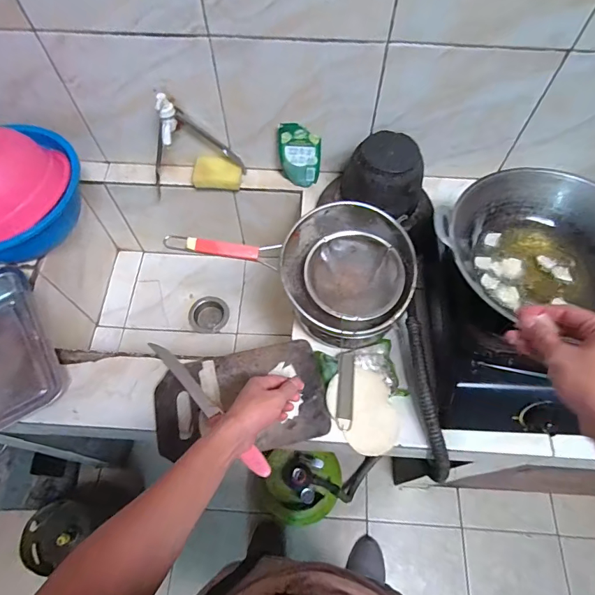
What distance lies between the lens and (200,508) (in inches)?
17.86

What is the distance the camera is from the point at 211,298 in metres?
1.12

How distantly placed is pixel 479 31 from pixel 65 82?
74.6cm

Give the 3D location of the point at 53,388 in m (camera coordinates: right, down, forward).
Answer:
(-0.424, 0.158, 0.711)

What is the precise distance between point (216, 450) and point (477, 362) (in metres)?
0.40

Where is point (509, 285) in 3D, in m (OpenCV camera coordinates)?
(0.329, -0.019, 0.635)

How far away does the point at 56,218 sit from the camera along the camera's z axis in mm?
774

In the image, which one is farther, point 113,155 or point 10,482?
point 10,482

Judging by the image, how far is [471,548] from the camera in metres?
1.27

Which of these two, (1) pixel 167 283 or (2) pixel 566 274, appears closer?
(2) pixel 566 274

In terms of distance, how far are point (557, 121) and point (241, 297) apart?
0.80 meters

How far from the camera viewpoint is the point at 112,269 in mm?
1127

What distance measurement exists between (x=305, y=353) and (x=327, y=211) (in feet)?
0.82

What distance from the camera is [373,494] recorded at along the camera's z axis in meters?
1.34

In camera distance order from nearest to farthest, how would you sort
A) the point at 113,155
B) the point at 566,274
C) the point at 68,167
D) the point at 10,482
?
the point at 566,274 → the point at 68,167 → the point at 113,155 → the point at 10,482

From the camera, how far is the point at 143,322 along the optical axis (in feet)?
3.58

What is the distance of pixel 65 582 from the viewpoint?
0.35m

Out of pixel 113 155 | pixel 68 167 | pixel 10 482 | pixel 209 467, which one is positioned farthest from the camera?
pixel 10 482

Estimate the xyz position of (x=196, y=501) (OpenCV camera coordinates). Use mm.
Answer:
(-111, 224, 449)

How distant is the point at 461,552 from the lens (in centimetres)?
126.6

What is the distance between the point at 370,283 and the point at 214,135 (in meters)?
0.47

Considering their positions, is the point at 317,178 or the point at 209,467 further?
the point at 317,178

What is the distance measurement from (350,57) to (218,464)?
0.69 m
